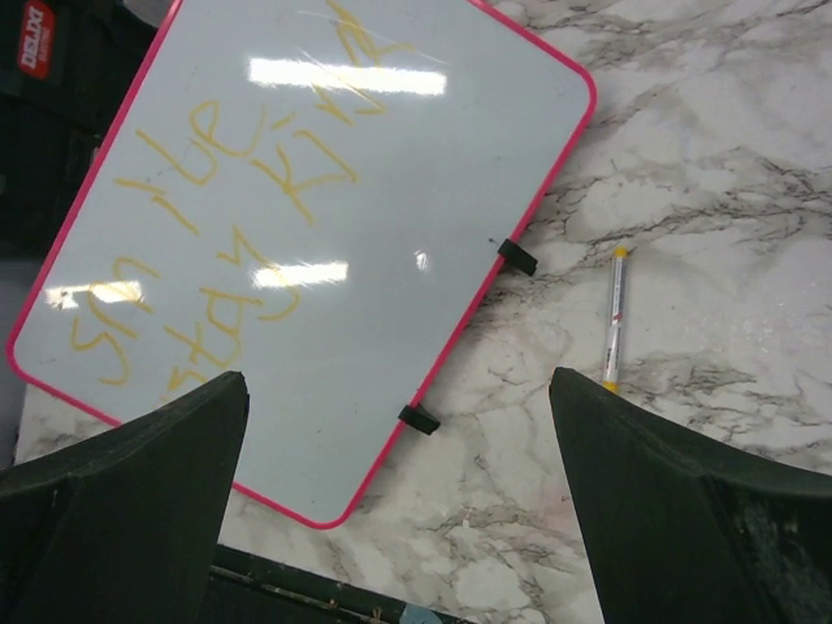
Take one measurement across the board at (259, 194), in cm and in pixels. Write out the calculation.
Actual size ≈ 29.9 cm
Edge pixels: (116, 120), (475, 306)
Apparent size = sqrt((475 - 116)^2 + (306 - 120)^2) = 404 px
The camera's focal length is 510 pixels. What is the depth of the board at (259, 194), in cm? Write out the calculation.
Distance from the camera = focal length * actual size / apparent size = 510 * 29.9 / 404 = 37.7 cm
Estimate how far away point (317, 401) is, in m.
0.405
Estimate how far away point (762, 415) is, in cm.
33.7
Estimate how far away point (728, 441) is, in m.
0.343
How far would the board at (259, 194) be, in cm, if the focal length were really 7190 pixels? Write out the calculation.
Distance from the camera = focal length * actual size / apparent size = 7190 * 29.9 / 404 = 532.1 cm
